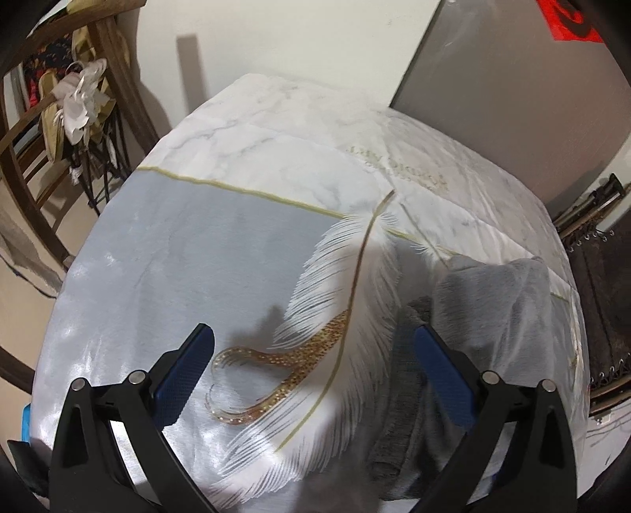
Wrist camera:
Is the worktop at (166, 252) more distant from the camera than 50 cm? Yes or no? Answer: No
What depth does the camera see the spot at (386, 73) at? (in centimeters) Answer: Roughly 41.3 cm from the viewpoint.
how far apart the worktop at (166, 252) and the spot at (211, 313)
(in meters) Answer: Roughly 0.071 m in a straight line.
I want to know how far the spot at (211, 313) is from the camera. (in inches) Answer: I'd estimate 6.9 in.
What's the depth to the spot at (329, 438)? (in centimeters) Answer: Estimated at 14.8 cm.
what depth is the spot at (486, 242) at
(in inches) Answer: It's roughly 12.3 in from the lens.
